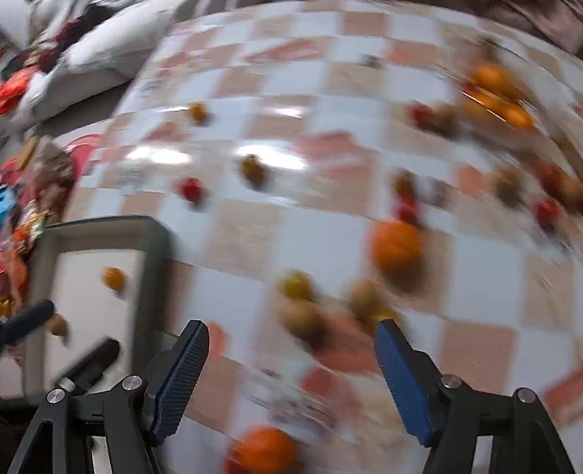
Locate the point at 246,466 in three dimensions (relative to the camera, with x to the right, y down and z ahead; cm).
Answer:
(-3.0, 14.9, 14.1)

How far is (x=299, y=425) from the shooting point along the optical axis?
17.0 cm

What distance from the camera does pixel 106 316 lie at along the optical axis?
0.232m

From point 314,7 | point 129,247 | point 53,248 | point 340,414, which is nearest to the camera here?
point 340,414

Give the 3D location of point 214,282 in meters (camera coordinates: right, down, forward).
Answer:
(-0.062, 0.036, 0.221)

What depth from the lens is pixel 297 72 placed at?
283 millimetres

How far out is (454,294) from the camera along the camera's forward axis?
0.175 m

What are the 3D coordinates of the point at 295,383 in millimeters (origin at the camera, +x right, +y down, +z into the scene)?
(3, 102, 181)

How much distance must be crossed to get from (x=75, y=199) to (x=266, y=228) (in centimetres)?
29.9

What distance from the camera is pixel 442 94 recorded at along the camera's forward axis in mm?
233

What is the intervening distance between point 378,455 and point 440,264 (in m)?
0.143

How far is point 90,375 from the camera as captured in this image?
0.110 metres

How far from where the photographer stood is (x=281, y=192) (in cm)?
23.4

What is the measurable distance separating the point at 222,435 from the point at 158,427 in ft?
0.513

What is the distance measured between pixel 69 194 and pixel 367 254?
794 millimetres

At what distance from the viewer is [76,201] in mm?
312

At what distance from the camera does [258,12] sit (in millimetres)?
352

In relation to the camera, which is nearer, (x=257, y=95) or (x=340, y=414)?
(x=340, y=414)

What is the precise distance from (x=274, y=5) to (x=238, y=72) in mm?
177

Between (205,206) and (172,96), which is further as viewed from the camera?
(172,96)

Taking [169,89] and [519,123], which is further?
[169,89]

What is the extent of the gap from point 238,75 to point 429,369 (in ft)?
1.142

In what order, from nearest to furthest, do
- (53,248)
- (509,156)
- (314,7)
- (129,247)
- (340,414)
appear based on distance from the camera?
(340,414) → (509,156) → (129,247) → (53,248) → (314,7)
